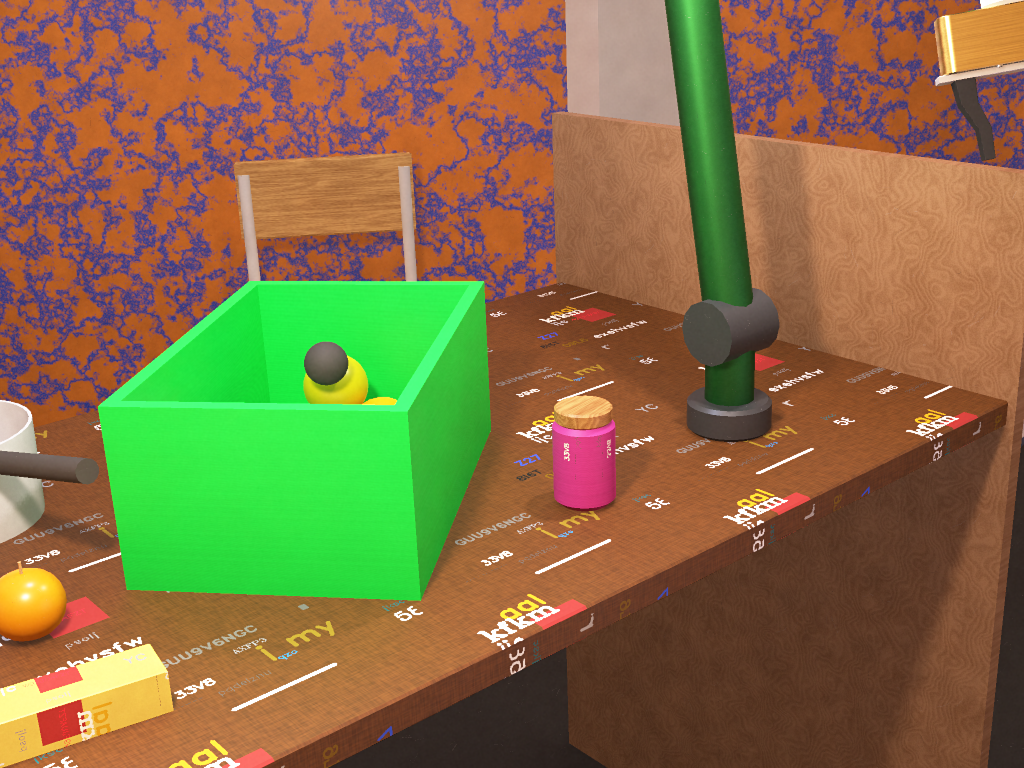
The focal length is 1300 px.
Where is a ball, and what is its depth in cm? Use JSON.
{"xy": [326, 363], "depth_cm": 127.6}
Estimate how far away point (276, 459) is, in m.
1.059
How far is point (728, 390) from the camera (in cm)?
137.6
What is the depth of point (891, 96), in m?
3.463
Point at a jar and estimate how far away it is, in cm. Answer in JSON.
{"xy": [584, 453], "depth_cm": 120.8}
